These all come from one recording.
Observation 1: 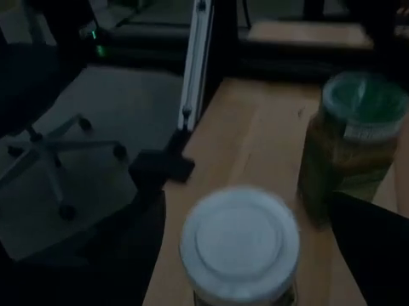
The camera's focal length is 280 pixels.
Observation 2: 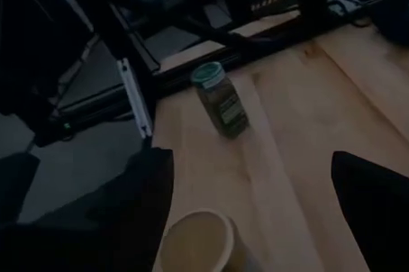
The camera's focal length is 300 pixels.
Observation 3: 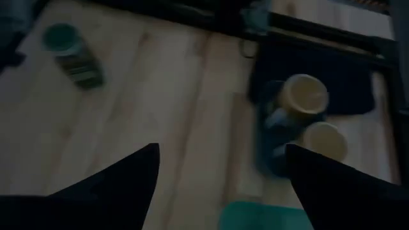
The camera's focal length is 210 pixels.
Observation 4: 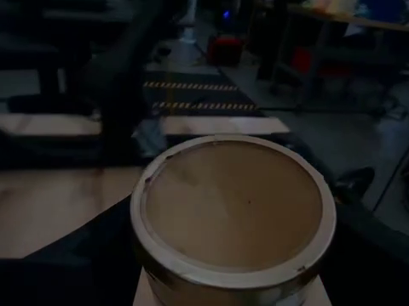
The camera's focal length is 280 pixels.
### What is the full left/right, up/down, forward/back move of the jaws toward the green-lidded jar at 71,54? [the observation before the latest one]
19.0 centimetres to the left, 3.5 centimetres up, 19.0 centimetres forward.

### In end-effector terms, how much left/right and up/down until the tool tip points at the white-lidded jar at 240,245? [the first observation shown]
0.5 centimetres to the left, 0.9 centimetres down.

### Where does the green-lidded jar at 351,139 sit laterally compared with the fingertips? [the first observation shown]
5.6 centimetres to the right.

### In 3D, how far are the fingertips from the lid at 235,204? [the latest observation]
1.5 centimetres.

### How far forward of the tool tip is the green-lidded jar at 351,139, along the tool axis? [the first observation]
4.5 centimetres.

